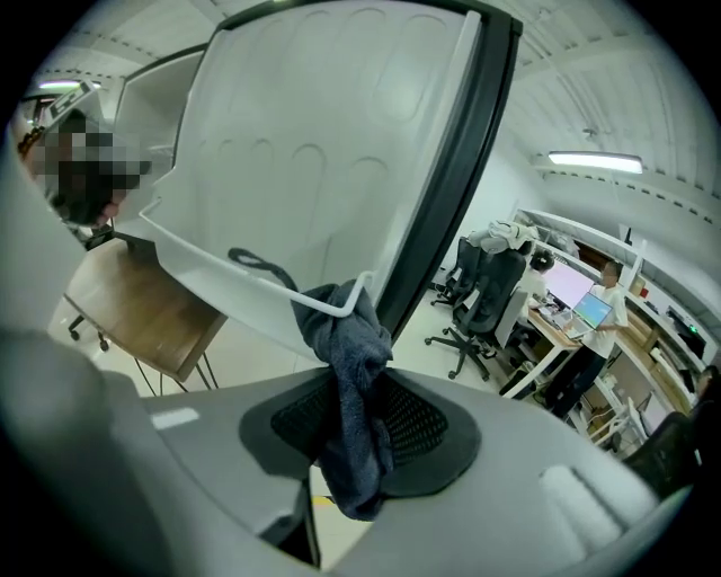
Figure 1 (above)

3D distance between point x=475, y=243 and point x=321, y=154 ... 1.32 m
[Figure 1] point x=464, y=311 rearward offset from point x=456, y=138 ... 1.16 m
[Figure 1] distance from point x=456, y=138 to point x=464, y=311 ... 1.43 m
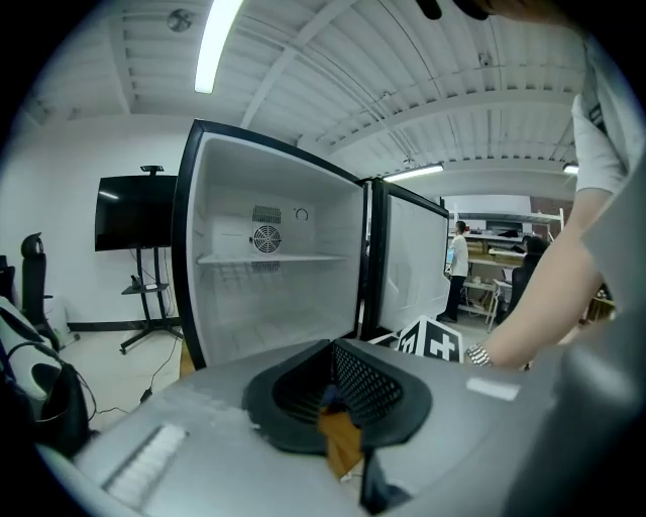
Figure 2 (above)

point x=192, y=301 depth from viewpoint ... 0.18 m
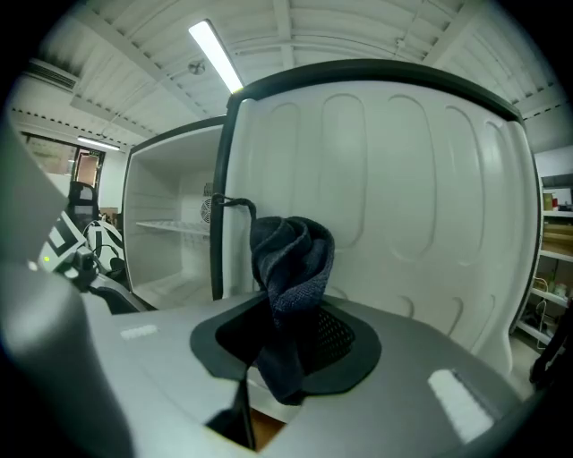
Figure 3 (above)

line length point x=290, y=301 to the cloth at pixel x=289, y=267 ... 0.02 m
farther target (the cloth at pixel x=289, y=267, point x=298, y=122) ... point x=298, y=122
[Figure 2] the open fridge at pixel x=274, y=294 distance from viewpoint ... 0.48 m
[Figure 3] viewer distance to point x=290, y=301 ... 0.07 m
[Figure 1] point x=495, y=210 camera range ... 2.13 m
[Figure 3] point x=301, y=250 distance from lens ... 0.09 m
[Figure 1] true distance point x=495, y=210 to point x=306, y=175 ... 3.10 m
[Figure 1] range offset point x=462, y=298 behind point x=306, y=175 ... 1.21 m
